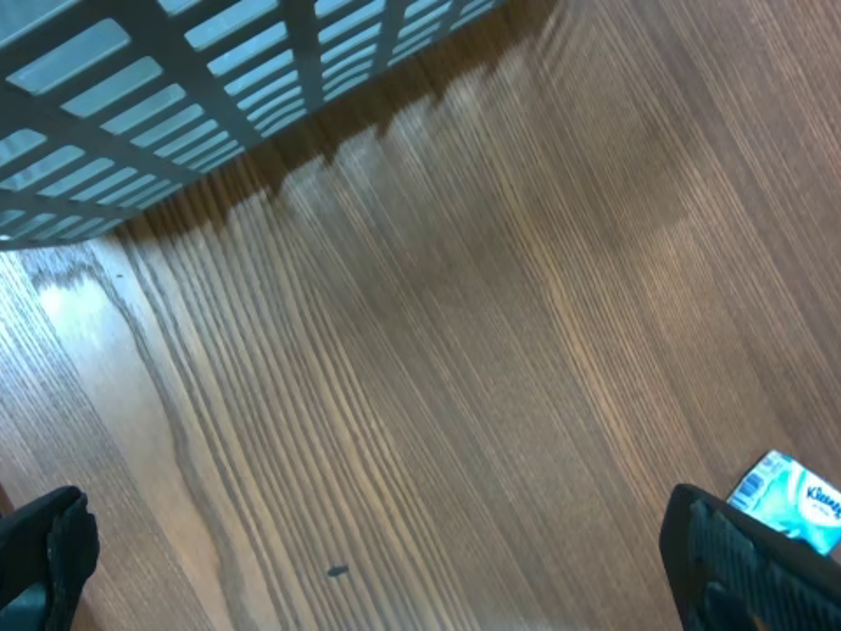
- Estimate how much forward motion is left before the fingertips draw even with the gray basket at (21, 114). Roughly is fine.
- 3 inches
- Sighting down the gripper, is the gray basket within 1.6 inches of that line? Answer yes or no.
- No
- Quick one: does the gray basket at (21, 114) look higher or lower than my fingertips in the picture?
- Higher
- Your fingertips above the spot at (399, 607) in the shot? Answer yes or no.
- Yes
